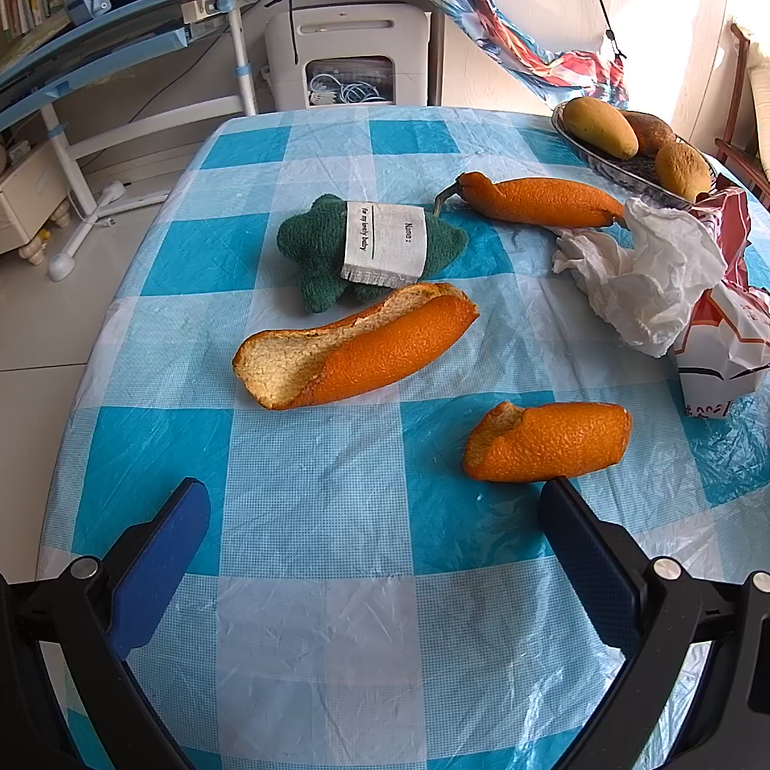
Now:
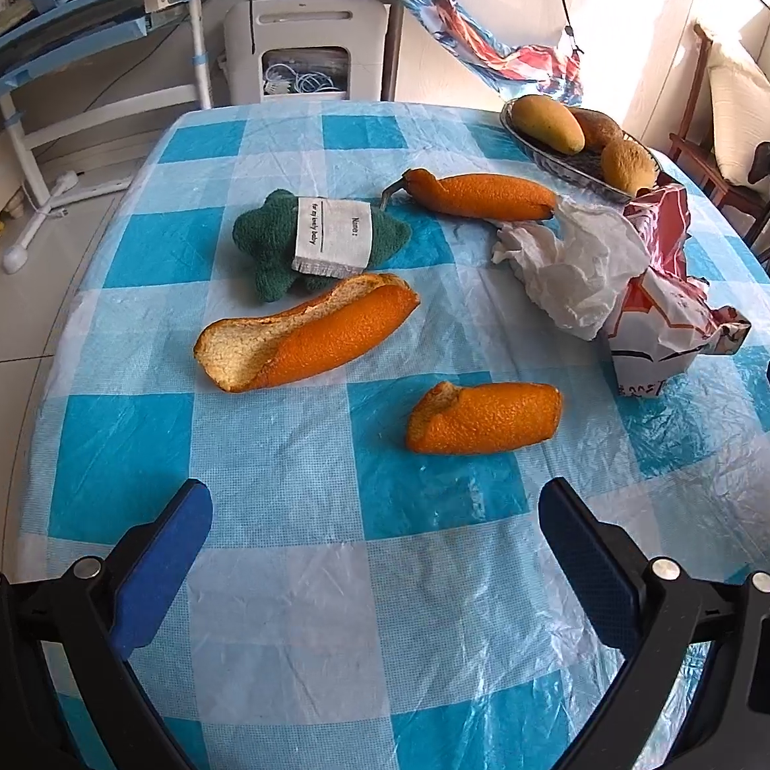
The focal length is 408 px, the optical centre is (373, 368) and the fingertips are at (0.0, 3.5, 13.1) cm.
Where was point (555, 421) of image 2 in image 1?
[623, 445]
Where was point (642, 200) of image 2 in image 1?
[704, 204]
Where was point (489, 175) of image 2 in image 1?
[547, 179]
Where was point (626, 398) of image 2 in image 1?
[692, 419]
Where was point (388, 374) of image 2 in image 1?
[444, 392]
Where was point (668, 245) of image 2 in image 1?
[731, 252]
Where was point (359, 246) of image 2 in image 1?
[413, 253]
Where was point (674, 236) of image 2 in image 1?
[736, 243]
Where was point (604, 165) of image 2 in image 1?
[658, 170]
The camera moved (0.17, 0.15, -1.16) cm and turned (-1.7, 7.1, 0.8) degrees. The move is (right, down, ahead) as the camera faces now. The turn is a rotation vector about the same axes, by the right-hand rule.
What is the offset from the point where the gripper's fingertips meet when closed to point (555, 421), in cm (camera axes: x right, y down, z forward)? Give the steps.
In image 1: (623, 445)
Lens distortion: too large to triangulate
Depth by eye ≈ 12.7 cm
Right of the camera ≈ 6.2 cm
Down from the camera ≈ 1.8 cm
Offset = (right, down, depth) - fingertips = (6.2, 1.8, 12.7) - (0.0, 3.5, 13.1) = (6.2, -1.7, -0.4) cm
Between the fingers? no
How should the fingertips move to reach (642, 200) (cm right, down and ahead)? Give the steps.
In image 1: (704, 204)
Lens distortion: too large to triangulate
Depth by eye ≈ 15.4 cm
Right of the camera ≈ 13.1 cm
Down from the camera ≈ -8.2 cm
Offset = (right, down, depth) - fingertips = (13.1, -8.2, 15.4) - (0.0, 3.5, 13.1) = (13.1, -11.7, 2.3) cm
Between the fingers? no
